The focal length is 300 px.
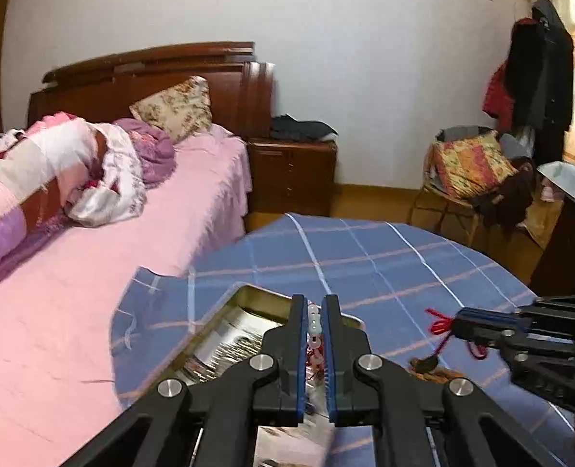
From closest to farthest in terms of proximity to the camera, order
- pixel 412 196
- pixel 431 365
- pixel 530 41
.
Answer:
pixel 431 365 < pixel 530 41 < pixel 412 196

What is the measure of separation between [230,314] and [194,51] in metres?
1.84

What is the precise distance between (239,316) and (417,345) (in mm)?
218

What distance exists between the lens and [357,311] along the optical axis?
0.37 m

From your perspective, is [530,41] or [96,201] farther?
[530,41]

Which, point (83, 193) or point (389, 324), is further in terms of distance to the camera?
point (83, 193)

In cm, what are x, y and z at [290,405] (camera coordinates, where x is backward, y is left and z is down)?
(-6.6, 0.0, 4.3)

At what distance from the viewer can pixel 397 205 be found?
6.978ft

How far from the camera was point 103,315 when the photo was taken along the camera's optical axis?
1.620 ft

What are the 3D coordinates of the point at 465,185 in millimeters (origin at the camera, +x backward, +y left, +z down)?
(-1293, -894, -241)

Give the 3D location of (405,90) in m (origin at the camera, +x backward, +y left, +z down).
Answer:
(-1.844, -0.835, -1.034)

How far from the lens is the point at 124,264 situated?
2.097 ft

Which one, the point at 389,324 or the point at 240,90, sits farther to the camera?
the point at 240,90

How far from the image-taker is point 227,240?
3.646 feet

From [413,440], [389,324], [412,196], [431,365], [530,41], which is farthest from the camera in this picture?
[412,196]

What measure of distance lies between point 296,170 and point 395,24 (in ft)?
4.23

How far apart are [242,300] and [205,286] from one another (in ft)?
0.21

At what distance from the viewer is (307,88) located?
185.2 centimetres

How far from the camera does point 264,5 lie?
1.54 meters

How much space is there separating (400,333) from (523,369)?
0.23 metres

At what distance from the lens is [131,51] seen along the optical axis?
5.156ft

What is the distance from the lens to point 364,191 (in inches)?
87.45

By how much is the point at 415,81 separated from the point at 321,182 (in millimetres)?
1061
